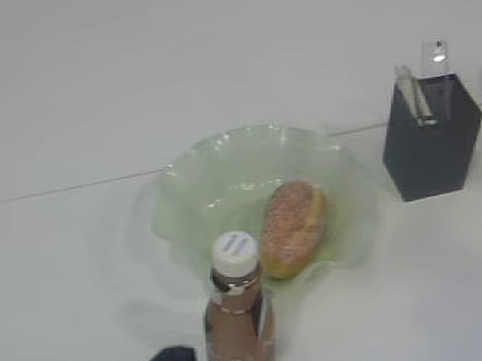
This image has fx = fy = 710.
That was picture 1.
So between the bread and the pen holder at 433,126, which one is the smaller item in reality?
the bread
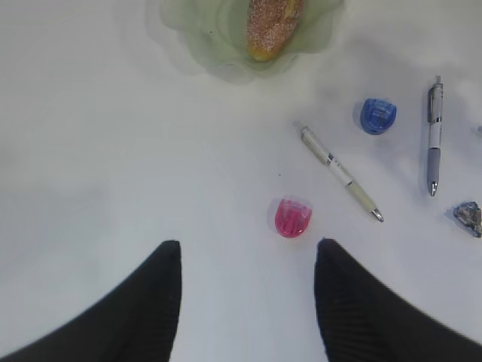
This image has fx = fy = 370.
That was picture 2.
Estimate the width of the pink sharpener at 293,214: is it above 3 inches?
no
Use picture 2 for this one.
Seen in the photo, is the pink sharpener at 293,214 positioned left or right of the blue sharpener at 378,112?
left
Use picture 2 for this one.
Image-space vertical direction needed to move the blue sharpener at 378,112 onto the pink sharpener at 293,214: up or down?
down
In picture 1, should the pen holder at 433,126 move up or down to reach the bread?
down
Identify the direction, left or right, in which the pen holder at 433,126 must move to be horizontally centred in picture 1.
left
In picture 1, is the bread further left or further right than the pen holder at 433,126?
left
